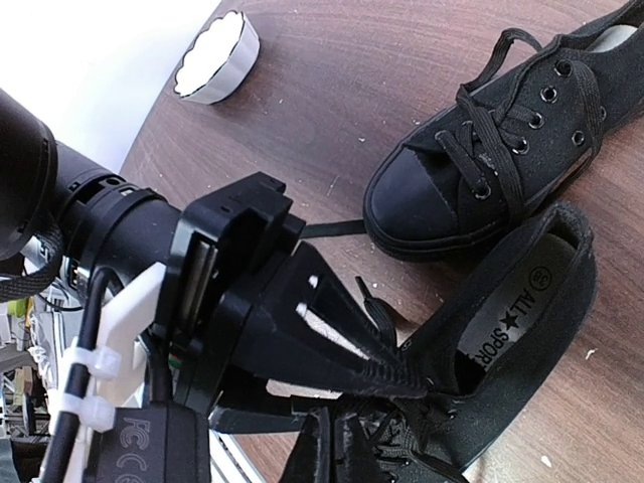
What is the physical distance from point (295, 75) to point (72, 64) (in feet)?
1.579

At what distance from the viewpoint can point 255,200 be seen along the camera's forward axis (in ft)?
0.368

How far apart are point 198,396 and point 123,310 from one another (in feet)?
0.147

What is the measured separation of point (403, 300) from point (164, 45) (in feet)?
2.107

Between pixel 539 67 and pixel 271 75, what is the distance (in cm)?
29.9

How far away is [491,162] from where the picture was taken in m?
0.158

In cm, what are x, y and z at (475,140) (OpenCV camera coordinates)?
(8.1, -5.4, 16.9)

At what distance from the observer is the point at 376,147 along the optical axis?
0.258m

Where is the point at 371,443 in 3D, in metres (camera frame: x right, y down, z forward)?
(0.023, 0.103, 0.150)

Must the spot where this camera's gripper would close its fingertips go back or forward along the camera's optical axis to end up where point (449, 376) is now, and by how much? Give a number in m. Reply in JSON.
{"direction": "forward", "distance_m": 0.040}

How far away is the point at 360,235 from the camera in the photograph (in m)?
0.250

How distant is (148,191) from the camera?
4.98 inches

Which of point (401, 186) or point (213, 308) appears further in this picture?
point (401, 186)

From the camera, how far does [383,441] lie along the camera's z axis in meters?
0.150

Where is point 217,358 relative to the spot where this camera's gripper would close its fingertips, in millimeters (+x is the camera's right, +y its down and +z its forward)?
(-36, -17, 8)

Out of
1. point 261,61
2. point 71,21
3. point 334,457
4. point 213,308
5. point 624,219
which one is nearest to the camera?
point 334,457

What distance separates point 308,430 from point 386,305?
0.510 ft

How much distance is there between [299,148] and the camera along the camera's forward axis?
1.003ft

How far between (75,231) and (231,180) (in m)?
0.252

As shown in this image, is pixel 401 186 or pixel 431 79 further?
pixel 431 79

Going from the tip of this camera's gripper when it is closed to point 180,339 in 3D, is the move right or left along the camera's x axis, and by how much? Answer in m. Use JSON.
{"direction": "left", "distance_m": 0.049}

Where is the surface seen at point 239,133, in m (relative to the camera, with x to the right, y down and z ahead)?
(-0.098, -0.120, 0.366)

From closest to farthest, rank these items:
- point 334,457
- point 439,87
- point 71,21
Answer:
point 334,457 → point 439,87 → point 71,21

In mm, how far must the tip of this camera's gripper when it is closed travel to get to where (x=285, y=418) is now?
49

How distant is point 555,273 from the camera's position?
0.496ft

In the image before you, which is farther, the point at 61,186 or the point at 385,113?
the point at 385,113

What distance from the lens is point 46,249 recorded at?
0.105 metres
